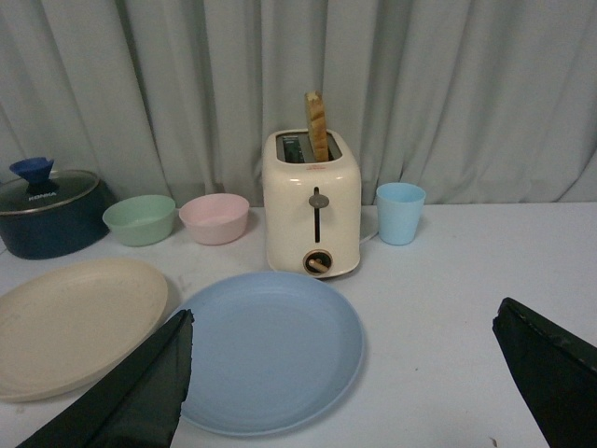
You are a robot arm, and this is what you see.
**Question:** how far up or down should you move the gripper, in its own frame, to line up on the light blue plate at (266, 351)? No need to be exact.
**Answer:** Go 10in down.

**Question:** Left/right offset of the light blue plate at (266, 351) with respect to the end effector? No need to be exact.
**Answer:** 2in to the left or so.

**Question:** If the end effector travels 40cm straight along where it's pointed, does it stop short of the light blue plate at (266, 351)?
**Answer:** No

